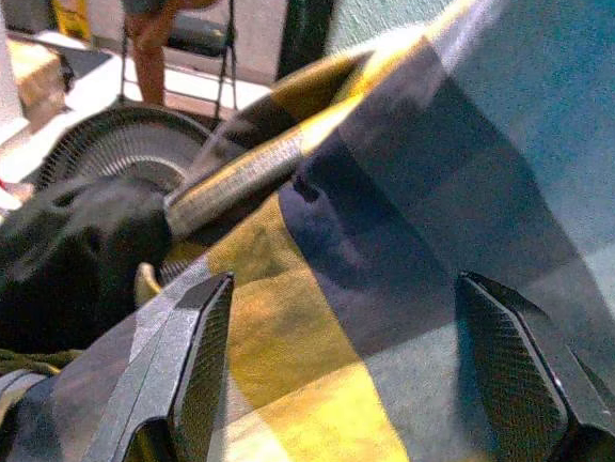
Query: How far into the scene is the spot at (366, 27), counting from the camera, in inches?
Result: 13.5 in
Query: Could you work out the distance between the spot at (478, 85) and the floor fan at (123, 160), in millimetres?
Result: 648 mm
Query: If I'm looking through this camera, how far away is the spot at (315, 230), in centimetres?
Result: 11.6 cm
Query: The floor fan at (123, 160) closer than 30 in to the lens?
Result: yep
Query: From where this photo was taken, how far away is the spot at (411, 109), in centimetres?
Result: 10.4 cm
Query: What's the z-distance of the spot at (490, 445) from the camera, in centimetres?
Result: 10.1 cm
